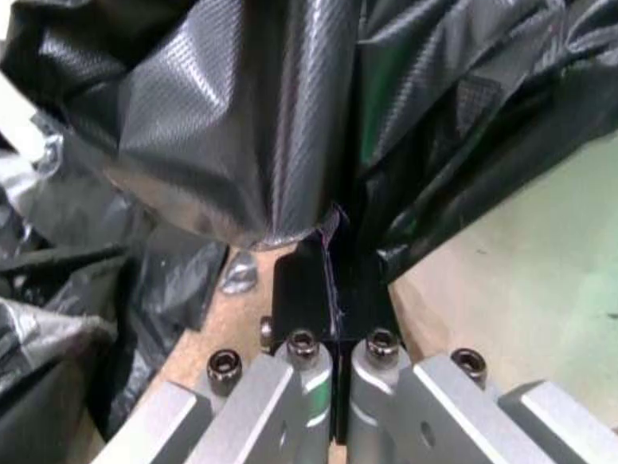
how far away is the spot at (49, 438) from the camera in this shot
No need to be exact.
roughly 30 centimetres

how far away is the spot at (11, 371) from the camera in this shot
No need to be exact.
roughly 27 centimetres

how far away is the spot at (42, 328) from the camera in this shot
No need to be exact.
roughly 29 centimetres

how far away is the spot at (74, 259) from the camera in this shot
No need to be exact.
roughly 39 centimetres

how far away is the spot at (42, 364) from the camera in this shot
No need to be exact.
roughly 29 centimetres

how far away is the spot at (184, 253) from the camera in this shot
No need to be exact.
roughly 43 centimetres

